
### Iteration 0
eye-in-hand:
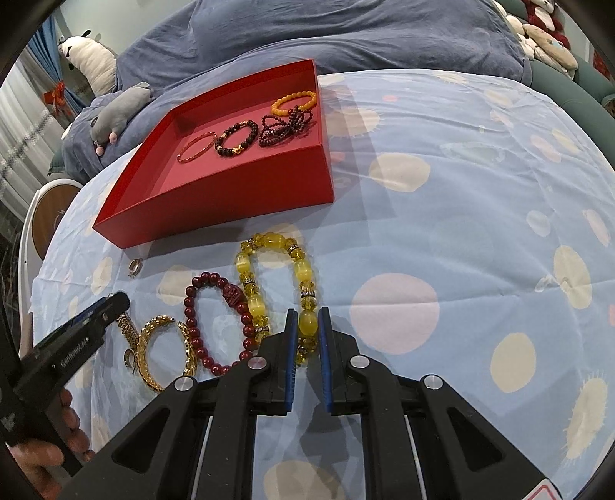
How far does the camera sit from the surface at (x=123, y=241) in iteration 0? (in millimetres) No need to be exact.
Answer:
195 mm.

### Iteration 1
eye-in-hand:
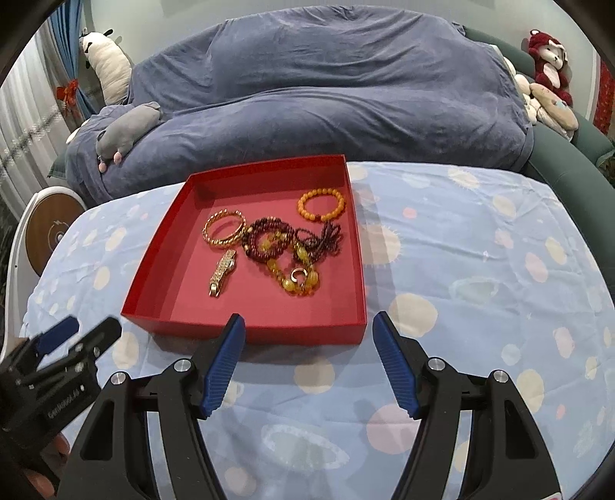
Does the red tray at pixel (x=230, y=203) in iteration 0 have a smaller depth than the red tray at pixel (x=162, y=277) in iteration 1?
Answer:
Yes.
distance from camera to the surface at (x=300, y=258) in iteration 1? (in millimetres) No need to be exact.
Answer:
255 mm.
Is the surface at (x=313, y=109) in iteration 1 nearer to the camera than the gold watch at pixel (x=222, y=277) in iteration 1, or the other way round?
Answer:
The gold watch at pixel (x=222, y=277) in iteration 1.
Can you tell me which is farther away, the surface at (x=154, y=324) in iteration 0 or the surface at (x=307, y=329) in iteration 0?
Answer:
The surface at (x=154, y=324) in iteration 0.
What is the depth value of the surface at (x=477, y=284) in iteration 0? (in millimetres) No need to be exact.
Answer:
111 mm.
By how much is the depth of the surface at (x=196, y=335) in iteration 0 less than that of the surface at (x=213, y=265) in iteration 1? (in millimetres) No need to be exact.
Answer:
139 mm.
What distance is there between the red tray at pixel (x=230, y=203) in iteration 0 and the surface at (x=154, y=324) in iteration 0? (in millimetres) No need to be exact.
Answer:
109 mm.
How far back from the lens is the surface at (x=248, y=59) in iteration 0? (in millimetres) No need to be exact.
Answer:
664 mm.
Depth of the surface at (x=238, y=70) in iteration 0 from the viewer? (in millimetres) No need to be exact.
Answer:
635 mm.
